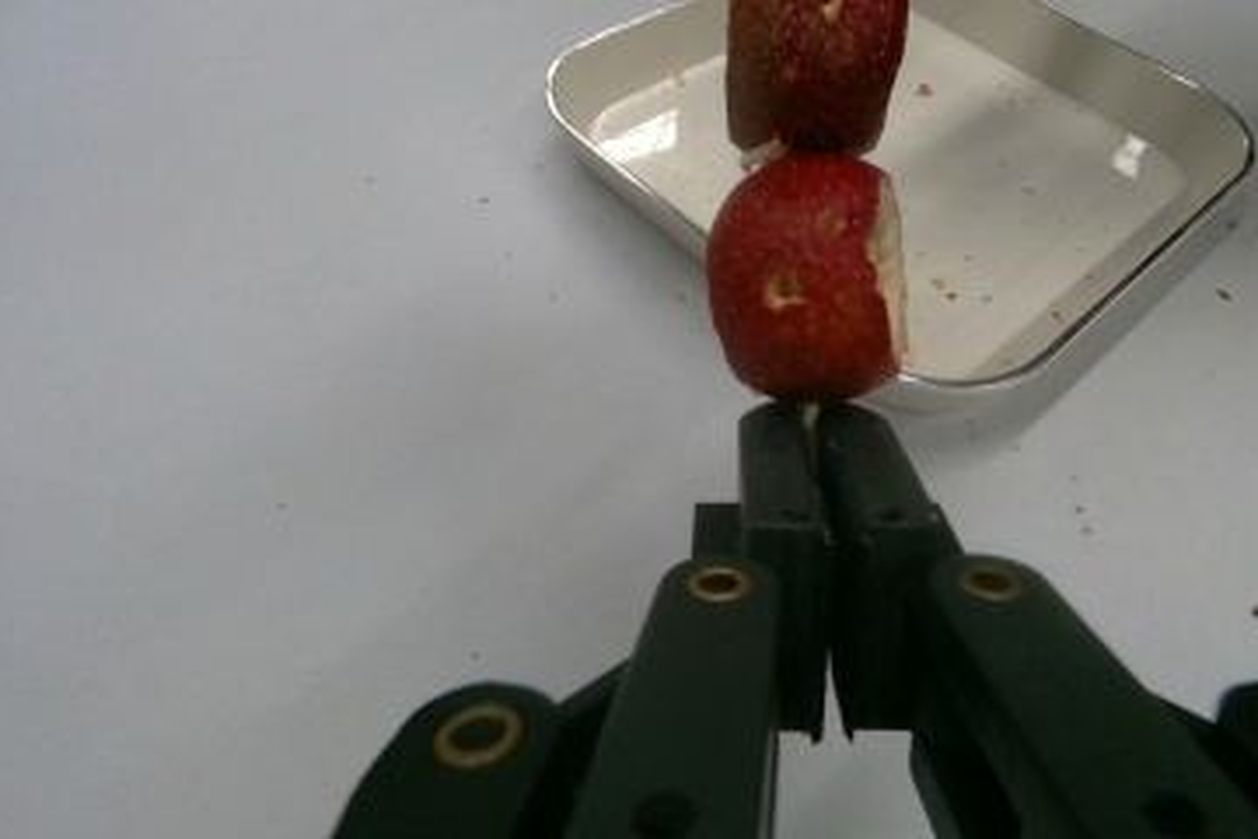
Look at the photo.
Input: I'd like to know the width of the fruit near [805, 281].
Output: 0.9 inches
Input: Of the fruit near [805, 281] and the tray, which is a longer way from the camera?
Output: the tray
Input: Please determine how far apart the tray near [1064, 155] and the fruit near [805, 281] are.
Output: 6.7 inches
